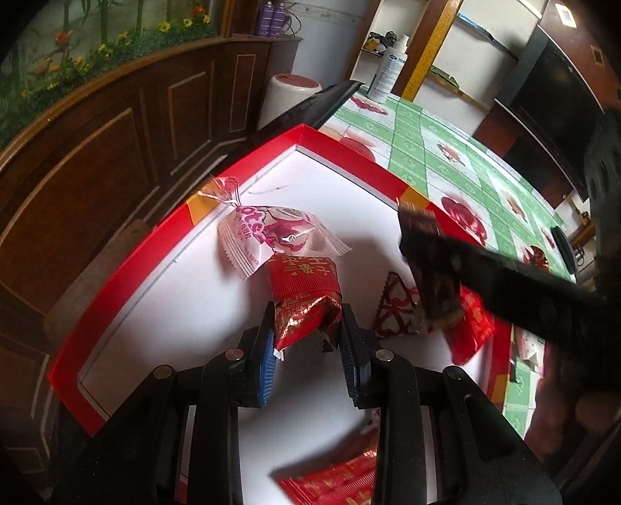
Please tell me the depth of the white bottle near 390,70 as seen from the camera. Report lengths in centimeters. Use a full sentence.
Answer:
From where the picture was taken, the white bottle near 390,70 is about 35.4 centimeters away.
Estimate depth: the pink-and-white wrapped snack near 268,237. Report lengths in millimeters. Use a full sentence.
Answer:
The z-distance from the camera to the pink-and-white wrapped snack near 268,237 is 126 millimeters.
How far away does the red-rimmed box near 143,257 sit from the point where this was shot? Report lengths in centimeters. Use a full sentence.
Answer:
The camera sees the red-rimmed box near 143,257 at a depth of 10.2 centimeters.
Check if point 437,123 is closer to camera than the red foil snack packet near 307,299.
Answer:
Nope
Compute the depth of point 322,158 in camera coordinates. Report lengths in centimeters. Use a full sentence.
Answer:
The distance between the lens and point 322,158 is 21.2 centimeters.
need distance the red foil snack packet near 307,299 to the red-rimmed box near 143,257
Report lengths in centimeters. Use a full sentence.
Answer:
A straight line from the red foil snack packet near 307,299 to the red-rimmed box near 143,257 would be 8.6 centimeters long.
